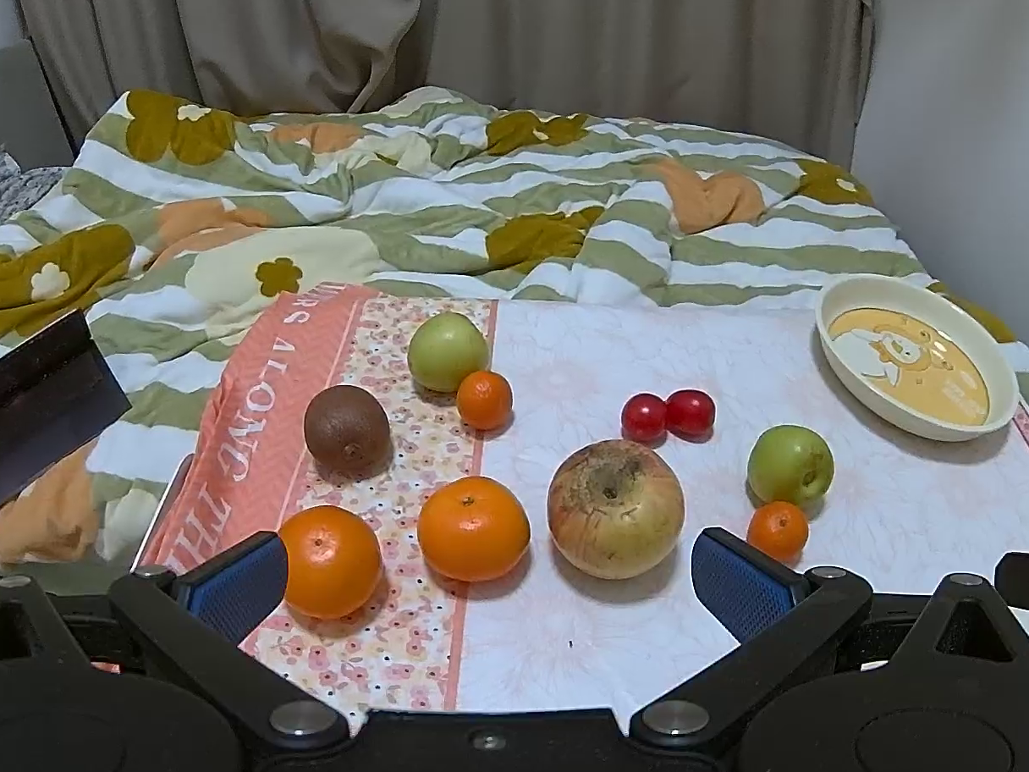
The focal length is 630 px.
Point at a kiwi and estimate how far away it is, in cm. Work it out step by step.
Pixel: (346, 431)
Edges: (346, 385), (346, 476)
Size in the image = 476 - 385 = 91 px
Actual size ~ 5.5 cm
Depth = focal length * actual size / size in the image = 630 * 5.5 / 91 = 38.1 cm
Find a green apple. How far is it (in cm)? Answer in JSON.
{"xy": [788, 461], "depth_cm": 33.1}
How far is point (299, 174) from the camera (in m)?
1.043
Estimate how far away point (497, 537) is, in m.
0.308
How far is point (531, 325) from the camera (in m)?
0.489
